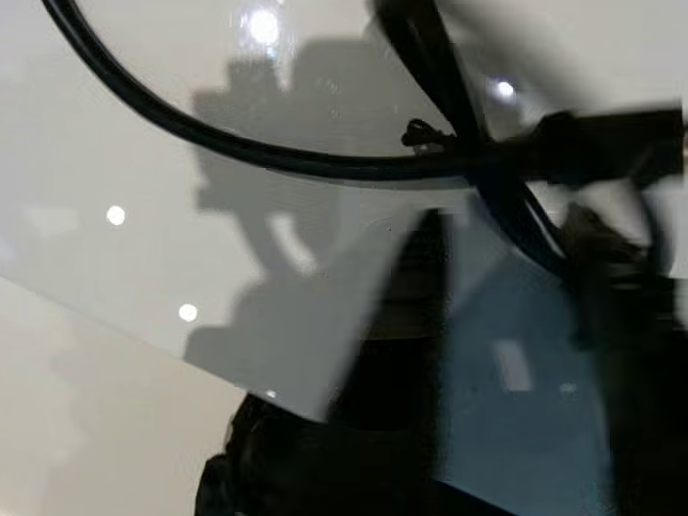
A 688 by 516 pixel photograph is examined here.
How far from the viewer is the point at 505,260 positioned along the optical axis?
5.18 inches

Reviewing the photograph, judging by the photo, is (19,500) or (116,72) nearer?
(116,72)

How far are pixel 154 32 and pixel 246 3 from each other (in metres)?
0.02

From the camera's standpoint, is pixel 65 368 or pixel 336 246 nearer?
pixel 336 246

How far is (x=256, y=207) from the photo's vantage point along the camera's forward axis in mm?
135

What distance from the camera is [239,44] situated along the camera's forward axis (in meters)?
0.13

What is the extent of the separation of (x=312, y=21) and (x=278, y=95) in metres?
0.02

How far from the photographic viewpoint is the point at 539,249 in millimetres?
127

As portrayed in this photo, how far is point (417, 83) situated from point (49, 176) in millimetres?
77

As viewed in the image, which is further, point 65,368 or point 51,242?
point 65,368

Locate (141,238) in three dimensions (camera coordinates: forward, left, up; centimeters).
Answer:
(13.8, 4.1, 0.4)

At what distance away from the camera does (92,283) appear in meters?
0.14

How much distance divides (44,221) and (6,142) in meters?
0.02

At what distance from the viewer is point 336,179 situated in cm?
13.3

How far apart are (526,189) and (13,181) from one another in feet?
0.34

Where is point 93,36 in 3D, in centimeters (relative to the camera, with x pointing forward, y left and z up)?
(13.3, 4.8, 4.3)

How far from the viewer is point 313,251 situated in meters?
0.14

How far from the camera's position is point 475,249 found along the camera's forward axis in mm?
131

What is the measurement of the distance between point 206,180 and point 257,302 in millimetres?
27

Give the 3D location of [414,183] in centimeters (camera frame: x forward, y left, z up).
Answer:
(13.4, -1.5, 1.6)

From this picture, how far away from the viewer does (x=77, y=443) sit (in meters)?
0.29
